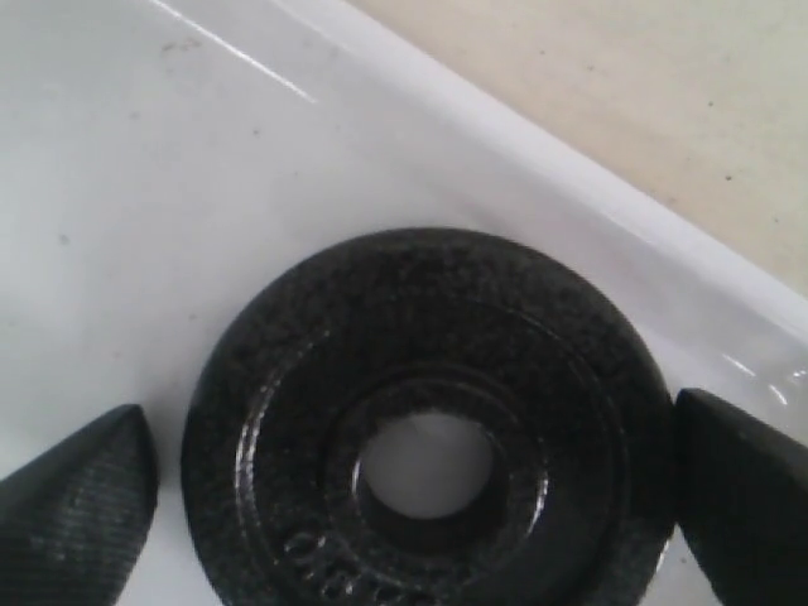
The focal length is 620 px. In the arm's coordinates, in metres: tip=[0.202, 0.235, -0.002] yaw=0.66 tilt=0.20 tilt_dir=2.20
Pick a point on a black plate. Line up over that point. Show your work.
Black plate: pixel (317, 380)
Spot straight below the gripper: (409, 450)
Gap right in the picture ≈ -0.017 m
Gap up in the picture ≈ 0.018 m
Picture right, in the arm's axes = (cos(yaw), sin(yaw)) = (cos(0.66), sin(0.66)) = (0.790, 0.613)
Picture up, in the arm's axes = (-sin(yaw), cos(yaw)) = (-0.613, 0.790)
Move = gap right · picture right + gap up · picture up = -0.017 · (0.790, 0.613) + 0.018 · (-0.613, 0.790) = (-0.024, 0.004) m
New position = tip + move = (0.202, 0.235) + (-0.024, 0.004) = (0.178, 0.239) m
Length of the move = √((-0.024)² + 0.004²) = 0.024 m
Lined up already (within 0.02 m)? 0.024 ≥ 0.02, so no
